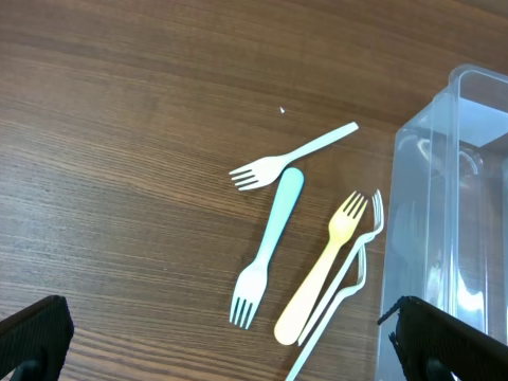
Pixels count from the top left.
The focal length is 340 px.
* **the white fork located at (254, 175) lateral displacement from the jaws:** 0.020 m to the right
* **gripper approach offset of the white fork located at (254, 175):** 0.239 m
